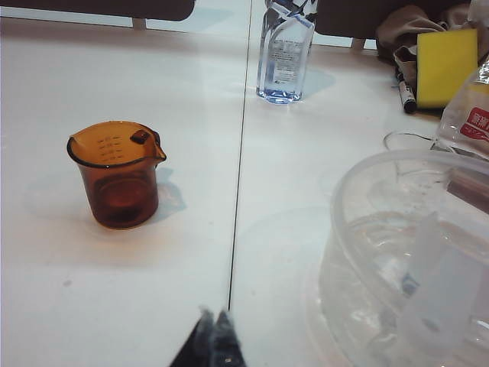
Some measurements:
**Question:** If we only count the gripper's forward direction, how far is the small amber measuring cup from the fingertips? In cm, please. Return JSON.
**Answer:** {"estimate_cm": 18.1}

**Question:** how far sideways is the small amber measuring cup from the tool tip
In cm, please. Return JSON. Use signs: + is right.
**Answer:** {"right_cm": -9.8}

